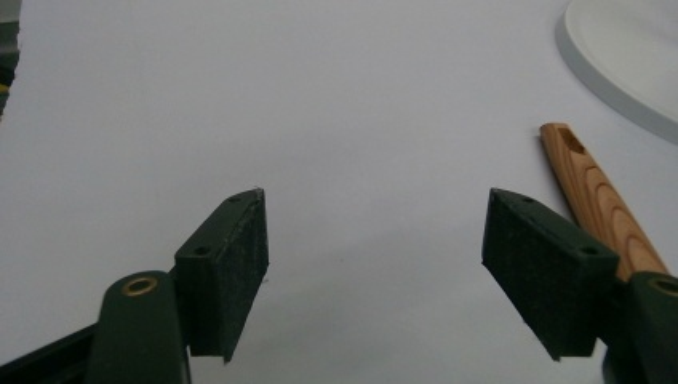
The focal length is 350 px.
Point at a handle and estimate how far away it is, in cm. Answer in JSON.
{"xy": [595, 192], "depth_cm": 15.9}
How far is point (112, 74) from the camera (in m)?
0.21
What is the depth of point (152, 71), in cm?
21.3
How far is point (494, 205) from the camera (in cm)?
9.5
